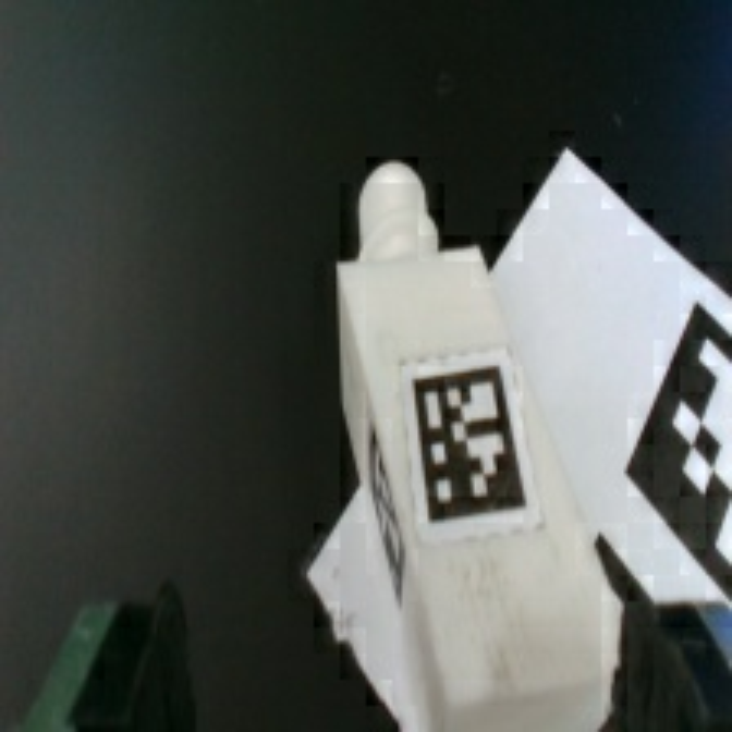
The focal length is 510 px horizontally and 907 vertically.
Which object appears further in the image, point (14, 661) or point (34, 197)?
point (34, 197)

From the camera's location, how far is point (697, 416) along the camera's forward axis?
0.15 metres

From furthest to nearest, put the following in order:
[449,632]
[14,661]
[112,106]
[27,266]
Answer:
[112,106]
[27,266]
[14,661]
[449,632]

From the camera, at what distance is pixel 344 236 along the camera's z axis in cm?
17.5

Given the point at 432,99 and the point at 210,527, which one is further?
the point at 432,99

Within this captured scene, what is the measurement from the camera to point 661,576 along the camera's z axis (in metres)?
0.14

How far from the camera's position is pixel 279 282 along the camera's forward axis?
0.17 metres

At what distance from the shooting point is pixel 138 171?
0.18 m

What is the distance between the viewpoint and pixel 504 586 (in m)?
0.10

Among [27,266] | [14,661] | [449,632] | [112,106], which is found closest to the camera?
[449,632]

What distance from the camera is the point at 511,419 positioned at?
11.0 centimetres

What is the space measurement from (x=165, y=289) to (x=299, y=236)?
4.4 centimetres

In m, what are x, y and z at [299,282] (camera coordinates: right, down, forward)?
(-0.023, -0.014, 0.168)

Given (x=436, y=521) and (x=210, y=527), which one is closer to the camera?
(x=436, y=521)

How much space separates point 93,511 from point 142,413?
0.77 inches

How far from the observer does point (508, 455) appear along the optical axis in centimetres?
10.8

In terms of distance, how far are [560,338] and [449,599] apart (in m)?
0.08

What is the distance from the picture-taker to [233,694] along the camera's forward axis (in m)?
0.12

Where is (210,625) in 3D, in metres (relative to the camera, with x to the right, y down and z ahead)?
(-0.040, 0.037, 0.130)

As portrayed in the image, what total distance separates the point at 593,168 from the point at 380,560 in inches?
4.57

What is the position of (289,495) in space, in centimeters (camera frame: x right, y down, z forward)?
(-2.3, 2.1, 14.2)
